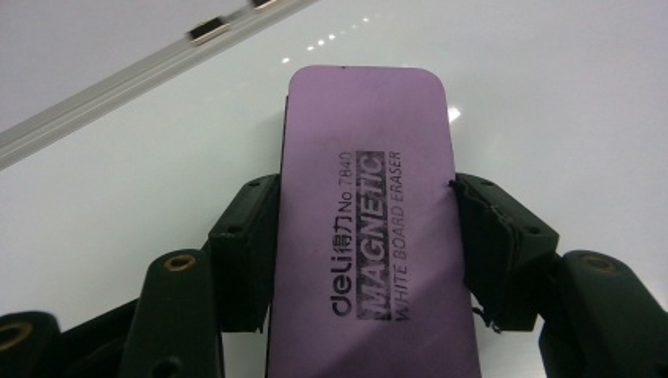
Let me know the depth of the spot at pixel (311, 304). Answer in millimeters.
77 mm or so.
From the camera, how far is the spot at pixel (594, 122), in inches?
Roughly 5.3 in from the viewpoint.
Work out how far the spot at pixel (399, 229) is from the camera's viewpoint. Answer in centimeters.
Maybe 8.4 cm.
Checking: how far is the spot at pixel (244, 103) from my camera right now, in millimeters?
147 mm.
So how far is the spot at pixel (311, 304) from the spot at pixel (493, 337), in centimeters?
It's about 6.6 cm.
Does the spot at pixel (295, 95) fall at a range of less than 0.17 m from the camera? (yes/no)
Yes.
